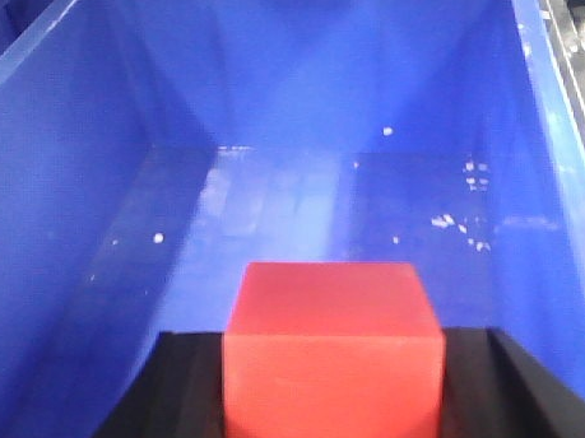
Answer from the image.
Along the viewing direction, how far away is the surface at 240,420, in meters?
Approximately 0.106 m.

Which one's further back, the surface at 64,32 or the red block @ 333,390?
The surface at 64,32 is more distant.

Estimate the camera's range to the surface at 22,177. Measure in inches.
That's 16.7 in.

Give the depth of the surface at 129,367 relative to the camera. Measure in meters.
About 0.440 m.

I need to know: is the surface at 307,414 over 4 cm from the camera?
Yes.

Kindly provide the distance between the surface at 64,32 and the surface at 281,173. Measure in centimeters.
Roughly 21.1 cm in a straight line.

